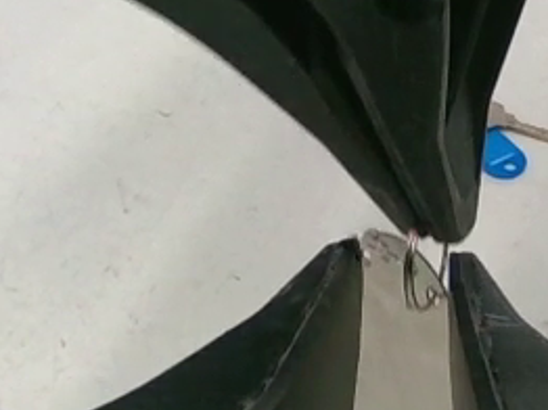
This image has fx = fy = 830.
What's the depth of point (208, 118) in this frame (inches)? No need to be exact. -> Approximately 17 inches.
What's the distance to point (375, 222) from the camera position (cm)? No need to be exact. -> Depth: 37 centimeters.
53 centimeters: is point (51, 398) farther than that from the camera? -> nope
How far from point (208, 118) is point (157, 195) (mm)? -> Close to 55 millimeters.
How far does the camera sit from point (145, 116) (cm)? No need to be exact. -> It's about 44 centimeters away.
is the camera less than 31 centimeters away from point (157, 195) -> nope
